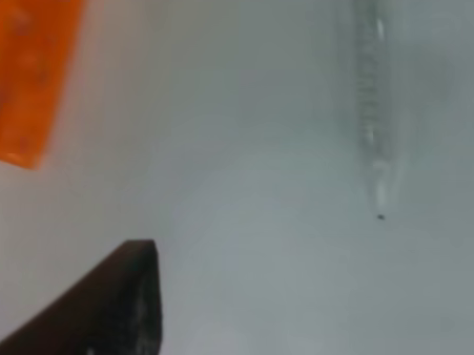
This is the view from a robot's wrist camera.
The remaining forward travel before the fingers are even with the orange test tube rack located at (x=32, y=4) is 6.7 in.
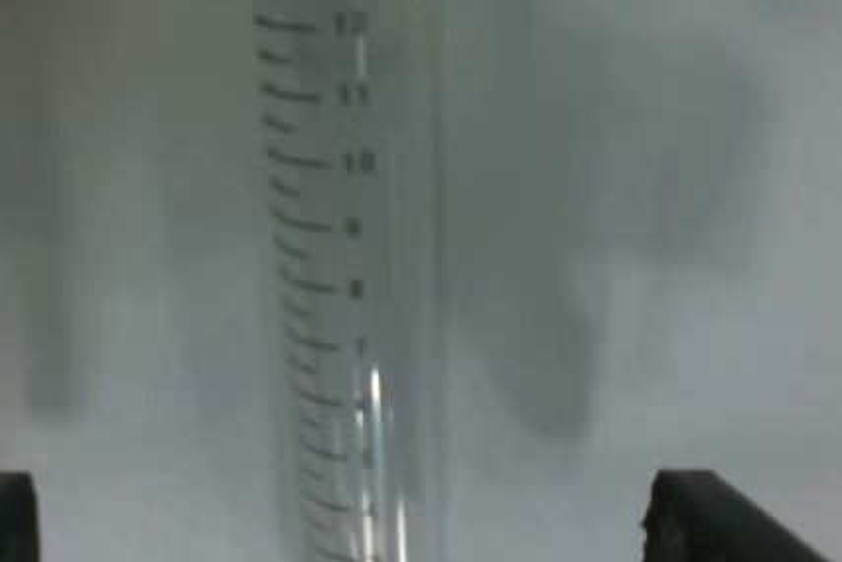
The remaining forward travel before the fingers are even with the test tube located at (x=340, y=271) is 1.1 in.
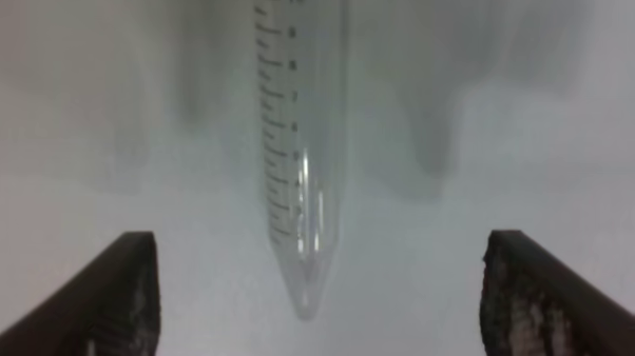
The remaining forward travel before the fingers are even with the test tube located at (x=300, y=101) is 1.6 in.
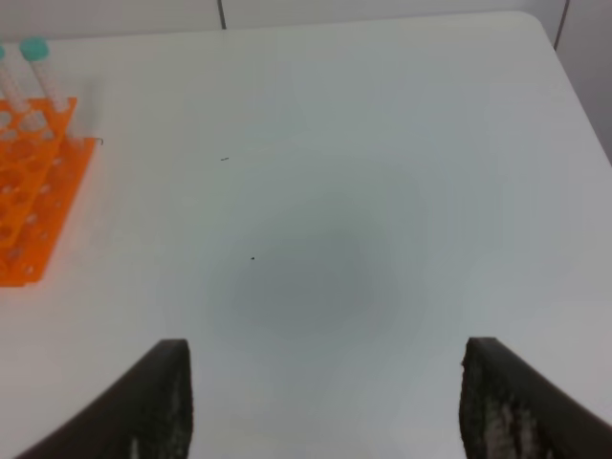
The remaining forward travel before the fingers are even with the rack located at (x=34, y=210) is 13.2 in.
